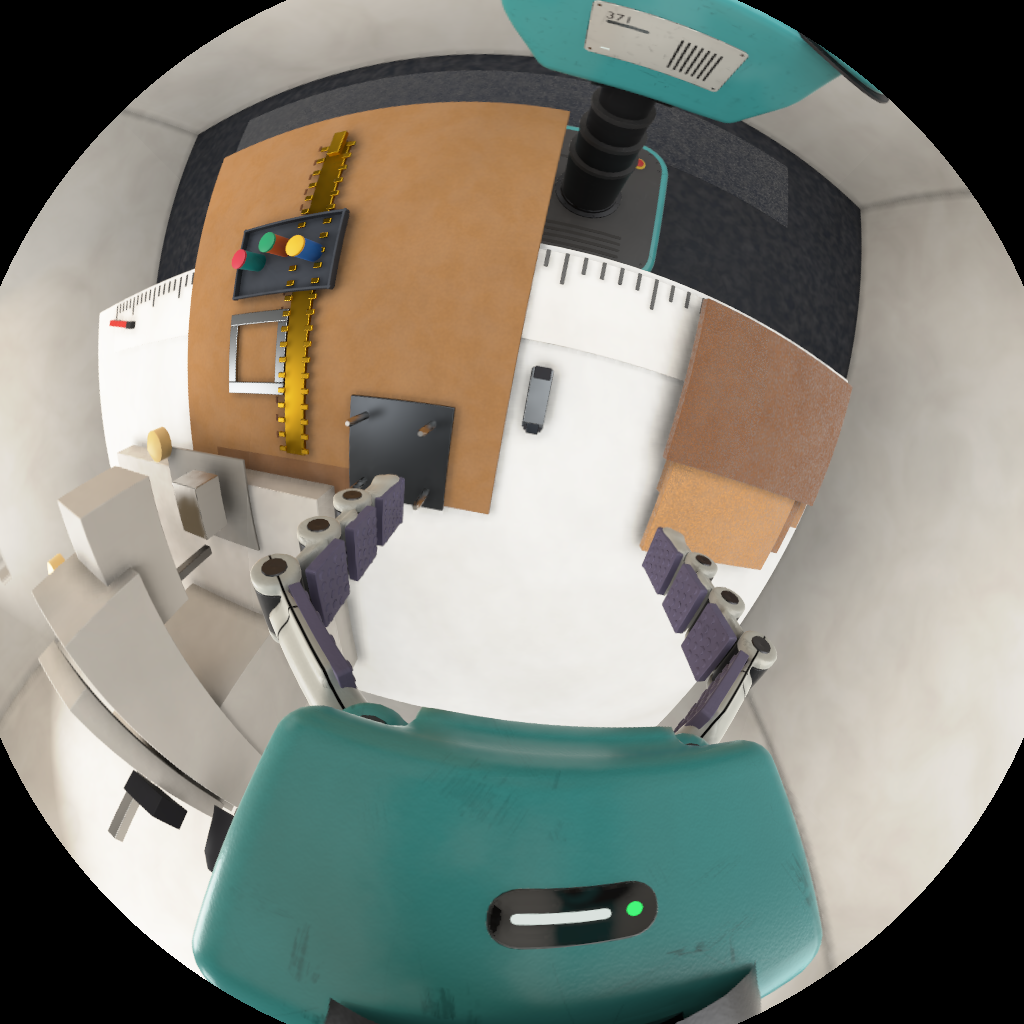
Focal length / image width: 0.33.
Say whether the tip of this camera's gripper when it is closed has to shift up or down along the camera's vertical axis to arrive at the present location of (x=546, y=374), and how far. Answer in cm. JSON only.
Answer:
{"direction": "up", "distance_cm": 19.3}

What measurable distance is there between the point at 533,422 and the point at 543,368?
0.08 m

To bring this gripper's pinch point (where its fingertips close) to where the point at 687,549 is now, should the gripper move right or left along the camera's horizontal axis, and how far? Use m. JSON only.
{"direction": "right", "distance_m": 0.067}

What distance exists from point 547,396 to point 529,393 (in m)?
0.03

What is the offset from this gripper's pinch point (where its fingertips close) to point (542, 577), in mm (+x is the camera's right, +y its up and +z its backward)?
(48, -115, -462)

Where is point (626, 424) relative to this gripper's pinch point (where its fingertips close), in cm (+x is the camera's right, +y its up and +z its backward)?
(16.5, 13.8, -33.1)

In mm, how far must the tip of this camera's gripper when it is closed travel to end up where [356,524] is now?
76

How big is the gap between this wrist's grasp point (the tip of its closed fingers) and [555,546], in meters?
0.44

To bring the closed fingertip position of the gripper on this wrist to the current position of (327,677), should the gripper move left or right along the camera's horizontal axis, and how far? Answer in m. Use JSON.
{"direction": "left", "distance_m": 0.045}

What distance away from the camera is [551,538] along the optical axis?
0.57 m

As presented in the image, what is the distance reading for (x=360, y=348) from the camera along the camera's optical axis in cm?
43.3

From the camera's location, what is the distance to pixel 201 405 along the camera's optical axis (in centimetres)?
46.7

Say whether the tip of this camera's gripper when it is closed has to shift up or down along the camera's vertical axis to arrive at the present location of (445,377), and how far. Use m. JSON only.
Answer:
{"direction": "up", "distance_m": 0.199}

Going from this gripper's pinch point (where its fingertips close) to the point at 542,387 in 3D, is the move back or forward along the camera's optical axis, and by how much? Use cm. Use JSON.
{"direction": "forward", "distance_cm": 29.9}

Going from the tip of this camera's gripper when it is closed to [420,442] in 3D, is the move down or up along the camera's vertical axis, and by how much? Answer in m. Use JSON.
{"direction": "up", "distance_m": 0.110}

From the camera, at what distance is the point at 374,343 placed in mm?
430

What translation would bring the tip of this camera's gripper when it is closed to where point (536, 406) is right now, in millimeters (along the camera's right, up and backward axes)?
(26, 155, -311)

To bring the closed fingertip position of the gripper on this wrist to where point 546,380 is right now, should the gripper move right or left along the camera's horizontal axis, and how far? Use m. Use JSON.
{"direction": "right", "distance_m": 0.040}

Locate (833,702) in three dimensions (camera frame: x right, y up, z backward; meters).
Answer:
(1.388, -0.822, -0.805)
